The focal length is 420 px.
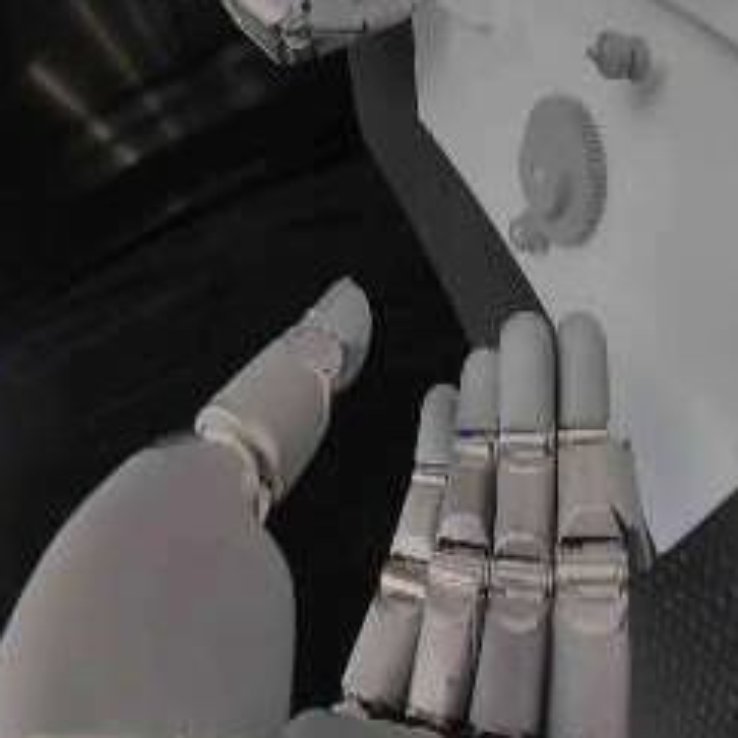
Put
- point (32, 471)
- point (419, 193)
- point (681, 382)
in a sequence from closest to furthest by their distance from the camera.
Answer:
point (681, 382) < point (419, 193) < point (32, 471)

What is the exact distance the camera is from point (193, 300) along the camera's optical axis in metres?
1.518

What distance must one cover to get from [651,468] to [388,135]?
0.546 meters

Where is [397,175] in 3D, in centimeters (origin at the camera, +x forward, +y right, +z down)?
(62.3, 4.7, -24.0)

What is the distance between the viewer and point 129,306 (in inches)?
61.81

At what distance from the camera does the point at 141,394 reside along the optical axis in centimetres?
123.3

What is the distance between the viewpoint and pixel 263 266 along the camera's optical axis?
4.544 feet

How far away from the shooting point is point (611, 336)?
0.196m

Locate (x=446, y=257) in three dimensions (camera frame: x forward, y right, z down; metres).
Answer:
(0.494, 0.093, -0.109)

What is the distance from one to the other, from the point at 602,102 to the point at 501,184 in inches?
5.06

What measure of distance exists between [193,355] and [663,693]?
4.581 feet

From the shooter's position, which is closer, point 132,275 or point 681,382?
point 681,382

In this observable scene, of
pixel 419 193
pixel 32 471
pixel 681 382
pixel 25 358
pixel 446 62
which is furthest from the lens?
pixel 25 358

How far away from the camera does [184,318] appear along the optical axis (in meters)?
1.455

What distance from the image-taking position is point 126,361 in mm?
1346

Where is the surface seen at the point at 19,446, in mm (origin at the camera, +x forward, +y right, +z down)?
(1143, -1264, 168)

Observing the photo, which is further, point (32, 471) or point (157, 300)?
point (157, 300)

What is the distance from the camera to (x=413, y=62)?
0.392 metres

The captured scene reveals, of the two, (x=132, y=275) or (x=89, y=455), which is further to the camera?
(x=132, y=275)

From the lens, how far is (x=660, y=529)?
0.548ft

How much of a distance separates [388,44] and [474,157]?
0.725 ft

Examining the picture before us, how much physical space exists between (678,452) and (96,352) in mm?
1741

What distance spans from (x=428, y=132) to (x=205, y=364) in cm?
106.8
